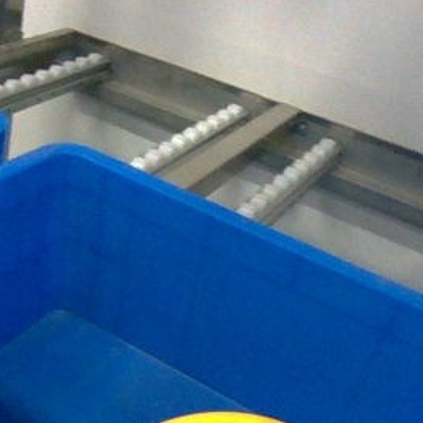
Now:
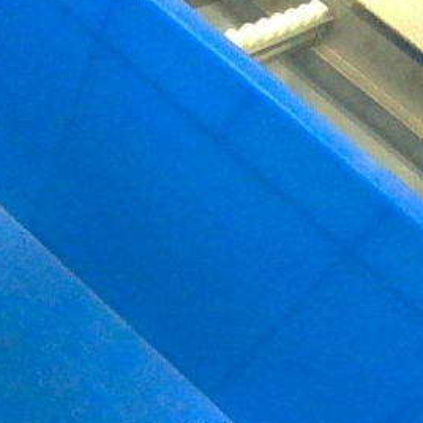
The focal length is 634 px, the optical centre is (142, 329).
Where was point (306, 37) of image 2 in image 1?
[326, 167]
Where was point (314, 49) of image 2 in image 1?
[335, 174]
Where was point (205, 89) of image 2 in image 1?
[274, 262]
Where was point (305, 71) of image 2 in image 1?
[333, 191]
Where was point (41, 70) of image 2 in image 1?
[170, 271]
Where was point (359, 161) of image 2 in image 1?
[374, 282]
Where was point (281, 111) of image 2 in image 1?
[321, 265]
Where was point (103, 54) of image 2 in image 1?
[208, 256]
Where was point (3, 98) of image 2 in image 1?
[147, 291]
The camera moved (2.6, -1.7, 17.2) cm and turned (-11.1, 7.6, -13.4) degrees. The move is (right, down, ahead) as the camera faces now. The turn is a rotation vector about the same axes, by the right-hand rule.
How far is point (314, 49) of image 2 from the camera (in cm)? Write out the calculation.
In image 1: (335, 174)
Lens distortion: small
Corrected for the turn = (335, 174) rotated by (11.1, -7.6, 13.4) degrees = (301, 87)
Parallax in y = 87 - 49 = 38 px
Pixels from centre = 87 - 329 = -242 px
Depth = (focal length * move down - pixels from centre * move ahead) / parallax = (634 * (-1.7) - (-242) * 17.2) / 38 = (-1077.8 - (-4162.4)) / 38 = 3084.6 / 38 = 81.2 cm
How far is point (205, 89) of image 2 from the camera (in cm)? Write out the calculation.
In image 1: (274, 262)
Lens distortion: small
Corrected for the turn = (274, 262) rotated by (11.1, -7.6, 13.4) degrees = (218, 161)
Parallax in y = 161 - 89 = 72 px
Pixels from centre = 161 - 329 = -168 px
Depth = (focal length * move down - pixels from centre * move ahead) / parallax = (634 * (-1.7) - (-168) * 17.2) / 72 = (-1077.8 - (-2889.6)) / 72 = 1811.8 / 72 = 25.2 cm
